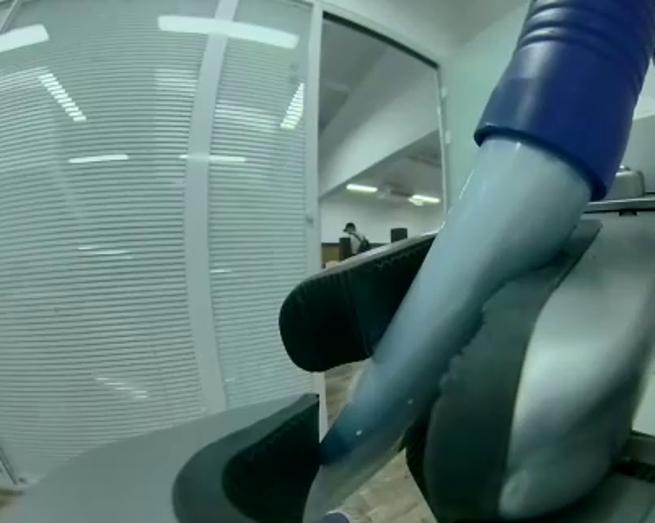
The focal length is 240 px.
How far off is point (183, 266) from whoever took this picture? Answer in mm.
Answer:
It's 860 millimetres away.
Tell me the distance from the viewpoint to point (284, 362). Answer in mm.
Answer:
It's 1014 millimetres away.
Is the gap between the camera and point (269, 325) smaller than 1300 millimetres?
Answer:
yes
From where this photo was taken, how far away is point (312, 194)? Answer in mm.
Answer:
I'd estimate 1048 millimetres.
In this picture, how far from the camera is point (352, 111)? Answer in mm.
Answer:
3365 millimetres, roughly.
Please tell me the depth of point (201, 406) as seen from the camera. Answer in mm.
Answer:
That's 871 millimetres.
